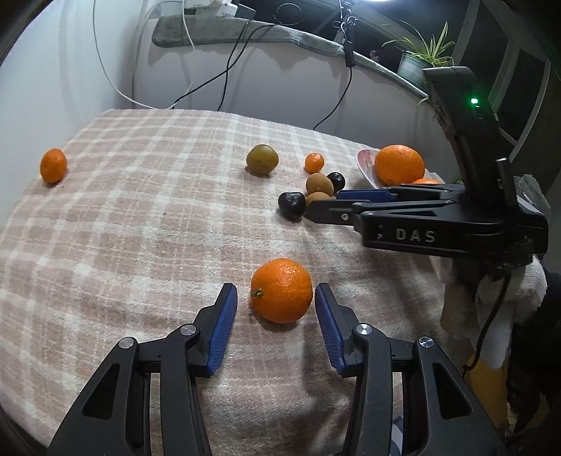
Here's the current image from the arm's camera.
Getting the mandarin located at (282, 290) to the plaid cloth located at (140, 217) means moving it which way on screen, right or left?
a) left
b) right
a

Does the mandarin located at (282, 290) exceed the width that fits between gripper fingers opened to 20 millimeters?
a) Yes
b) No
a

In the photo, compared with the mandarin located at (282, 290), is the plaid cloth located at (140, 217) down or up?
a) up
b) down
a

